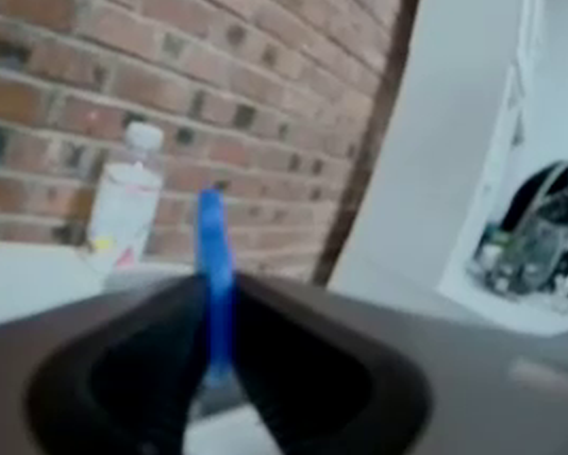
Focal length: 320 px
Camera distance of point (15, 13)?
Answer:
approximately 20.4 cm
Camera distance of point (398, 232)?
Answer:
approximately 75.1 cm
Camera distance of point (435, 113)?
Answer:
approximately 68.0 cm
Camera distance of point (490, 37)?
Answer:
approximately 57.9 cm
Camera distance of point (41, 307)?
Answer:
approximately 26.2 cm
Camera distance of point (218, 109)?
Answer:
approximately 45.5 cm
